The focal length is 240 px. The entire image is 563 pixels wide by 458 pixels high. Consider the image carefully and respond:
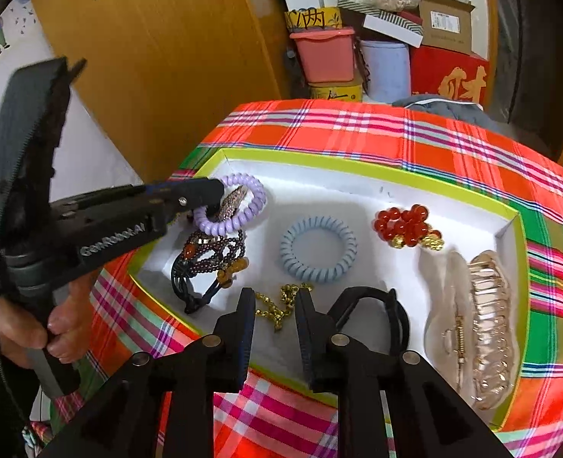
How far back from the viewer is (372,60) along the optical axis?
2.109 feet

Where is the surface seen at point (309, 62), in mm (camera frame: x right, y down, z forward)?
(103, -577, 666)

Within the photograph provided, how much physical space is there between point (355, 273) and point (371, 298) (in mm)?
20

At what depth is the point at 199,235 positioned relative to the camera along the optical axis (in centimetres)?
17.7

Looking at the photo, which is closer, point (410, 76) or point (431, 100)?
point (431, 100)

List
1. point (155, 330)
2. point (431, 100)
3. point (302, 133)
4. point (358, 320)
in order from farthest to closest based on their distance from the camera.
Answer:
point (431, 100) → point (302, 133) → point (155, 330) → point (358, 320)

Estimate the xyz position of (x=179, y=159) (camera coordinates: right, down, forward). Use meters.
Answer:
(-0.420, -0.290, 0.878)

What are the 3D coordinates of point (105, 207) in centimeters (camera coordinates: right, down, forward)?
(-8.3, -1.1, 8.8)

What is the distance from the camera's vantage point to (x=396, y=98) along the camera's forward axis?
732 mm

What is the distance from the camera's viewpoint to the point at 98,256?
0.073 m

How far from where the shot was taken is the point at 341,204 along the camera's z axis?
0.184 meters

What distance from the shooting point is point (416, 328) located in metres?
0.119

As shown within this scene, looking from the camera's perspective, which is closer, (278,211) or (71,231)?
(71,231)

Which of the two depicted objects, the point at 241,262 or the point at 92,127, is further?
the point at 92,127

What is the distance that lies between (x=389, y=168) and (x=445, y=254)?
7.5cm

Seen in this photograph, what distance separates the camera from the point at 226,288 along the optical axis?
0.165 meters

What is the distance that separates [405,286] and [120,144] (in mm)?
1147

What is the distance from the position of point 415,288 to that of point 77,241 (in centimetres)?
18.3

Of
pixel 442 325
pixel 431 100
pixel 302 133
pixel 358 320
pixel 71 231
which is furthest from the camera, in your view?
pixel 431 100

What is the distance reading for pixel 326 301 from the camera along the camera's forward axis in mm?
144

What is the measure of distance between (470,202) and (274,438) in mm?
209

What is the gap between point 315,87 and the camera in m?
0.737
